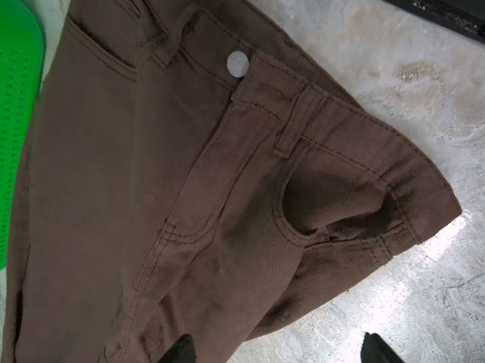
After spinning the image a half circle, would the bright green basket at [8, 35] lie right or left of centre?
right
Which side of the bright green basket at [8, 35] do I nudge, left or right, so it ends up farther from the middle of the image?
right
